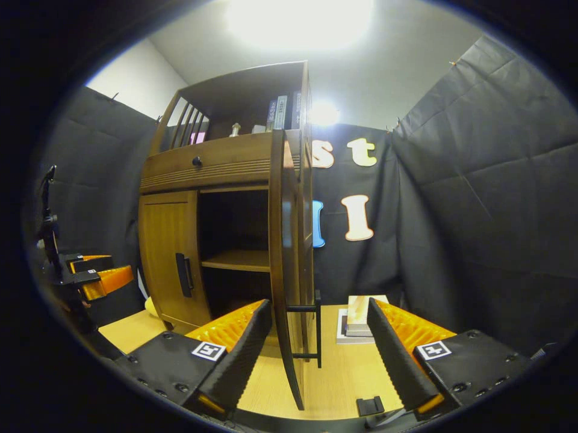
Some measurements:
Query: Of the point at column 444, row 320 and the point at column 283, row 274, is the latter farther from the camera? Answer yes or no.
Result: no
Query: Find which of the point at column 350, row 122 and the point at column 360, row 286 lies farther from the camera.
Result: the point at column 350, row 122
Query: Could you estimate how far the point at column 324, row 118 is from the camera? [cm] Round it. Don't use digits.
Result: one hundred forty centimetres
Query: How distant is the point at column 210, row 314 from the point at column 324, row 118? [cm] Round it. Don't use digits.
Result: one hundred sixty-four centimetres
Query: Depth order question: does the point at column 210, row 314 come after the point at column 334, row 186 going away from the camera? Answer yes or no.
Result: no
